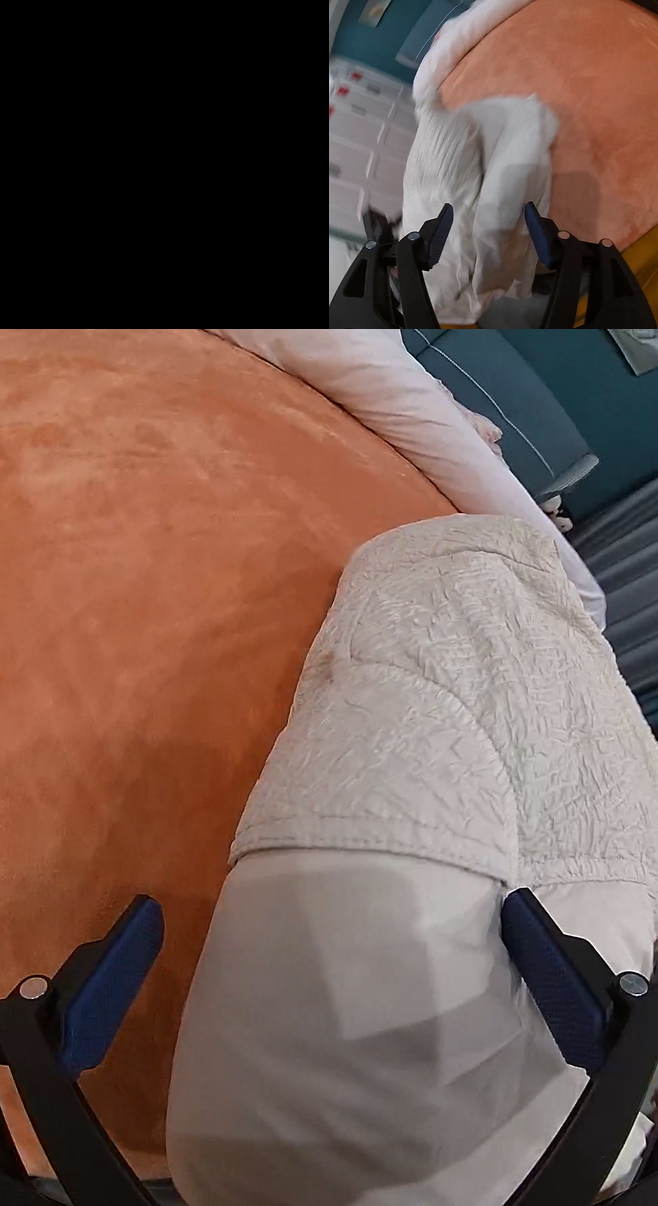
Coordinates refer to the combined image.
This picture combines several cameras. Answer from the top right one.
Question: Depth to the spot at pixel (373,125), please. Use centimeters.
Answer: Around 128.3 cm.

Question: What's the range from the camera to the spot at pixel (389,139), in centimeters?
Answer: Around 138.3 cm.

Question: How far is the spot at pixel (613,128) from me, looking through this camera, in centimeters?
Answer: Around 15.6 cm.

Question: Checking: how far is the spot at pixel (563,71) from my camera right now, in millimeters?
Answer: Around 244 mm.

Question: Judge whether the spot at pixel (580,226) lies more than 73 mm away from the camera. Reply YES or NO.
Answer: YES.

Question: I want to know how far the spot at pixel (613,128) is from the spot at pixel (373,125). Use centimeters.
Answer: Around 186.7 cm.

